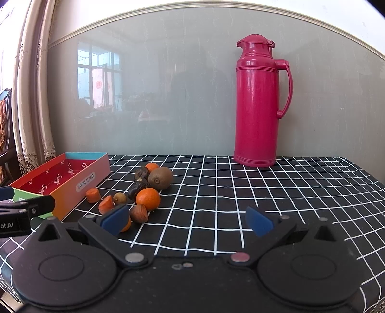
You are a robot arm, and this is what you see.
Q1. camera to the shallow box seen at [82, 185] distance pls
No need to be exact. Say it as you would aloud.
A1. thirty-two centimetres

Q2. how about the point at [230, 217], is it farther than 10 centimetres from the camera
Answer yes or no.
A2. yes

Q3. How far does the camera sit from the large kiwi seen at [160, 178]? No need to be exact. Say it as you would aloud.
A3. thirty-five centimetres

